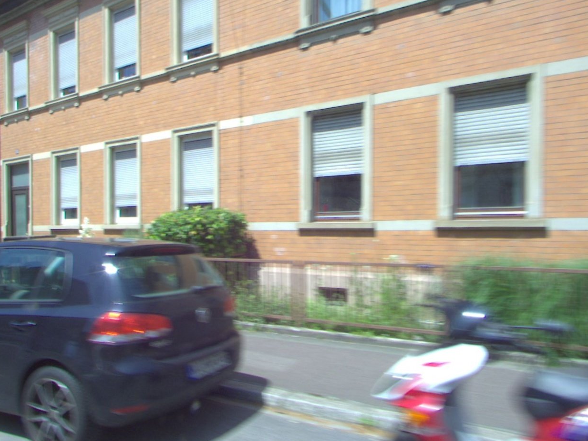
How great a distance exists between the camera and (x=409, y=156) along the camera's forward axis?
7398 mm

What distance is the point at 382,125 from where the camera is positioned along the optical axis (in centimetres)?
767

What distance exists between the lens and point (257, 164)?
29.3 ft

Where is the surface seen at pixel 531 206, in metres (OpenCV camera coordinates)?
(3.17, -0.17, 6.50)

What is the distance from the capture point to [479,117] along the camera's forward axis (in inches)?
277

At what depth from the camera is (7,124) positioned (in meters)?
13.8

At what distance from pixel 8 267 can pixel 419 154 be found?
576 centimetres

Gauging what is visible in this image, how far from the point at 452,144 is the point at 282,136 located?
3.02 metres

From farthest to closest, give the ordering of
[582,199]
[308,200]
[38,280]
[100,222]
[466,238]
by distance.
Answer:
[100,222], [308,200], [466,238], [582,199], [38,280]

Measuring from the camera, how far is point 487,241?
6.83 m

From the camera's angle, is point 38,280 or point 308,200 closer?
point 38,280

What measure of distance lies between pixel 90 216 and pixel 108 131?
215cm

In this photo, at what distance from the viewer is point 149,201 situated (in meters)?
10.5

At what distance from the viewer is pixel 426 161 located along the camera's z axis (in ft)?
23.8

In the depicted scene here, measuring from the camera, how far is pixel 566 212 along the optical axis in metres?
6.33

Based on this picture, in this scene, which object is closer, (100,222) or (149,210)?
(149,210)

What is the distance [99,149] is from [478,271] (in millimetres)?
9496

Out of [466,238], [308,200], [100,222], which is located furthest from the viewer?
[100,222]

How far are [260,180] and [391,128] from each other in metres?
2.67

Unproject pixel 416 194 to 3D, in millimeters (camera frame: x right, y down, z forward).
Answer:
(1875, -382, 7356)

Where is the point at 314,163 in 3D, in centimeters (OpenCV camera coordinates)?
(36, -98, 844)

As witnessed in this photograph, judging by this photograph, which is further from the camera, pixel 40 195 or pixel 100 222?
pixel 40 195

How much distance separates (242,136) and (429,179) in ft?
12.2
